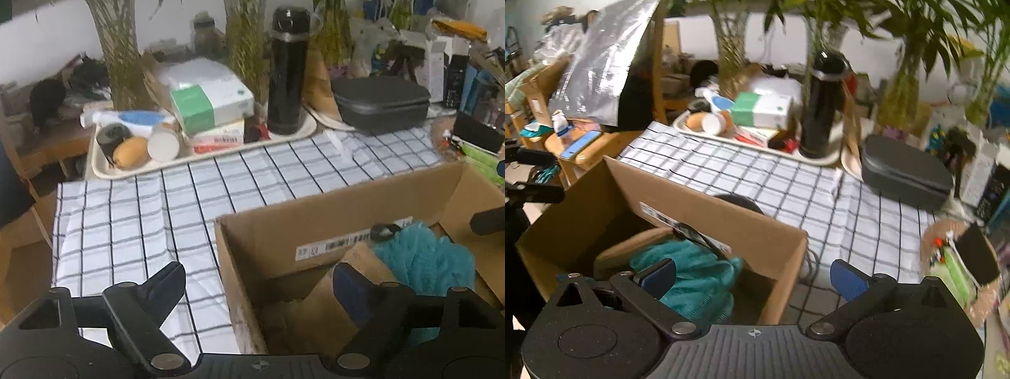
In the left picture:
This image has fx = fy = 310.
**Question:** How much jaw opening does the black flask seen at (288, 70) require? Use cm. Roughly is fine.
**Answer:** 6

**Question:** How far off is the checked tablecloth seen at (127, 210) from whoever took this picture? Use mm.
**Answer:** 450

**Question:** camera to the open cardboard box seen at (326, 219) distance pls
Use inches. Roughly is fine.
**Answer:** 10

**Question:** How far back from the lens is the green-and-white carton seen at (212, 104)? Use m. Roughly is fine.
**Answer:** 0.52

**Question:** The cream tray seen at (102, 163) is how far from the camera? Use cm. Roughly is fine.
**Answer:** 51

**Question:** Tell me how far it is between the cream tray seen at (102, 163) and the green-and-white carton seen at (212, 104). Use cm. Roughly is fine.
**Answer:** 23

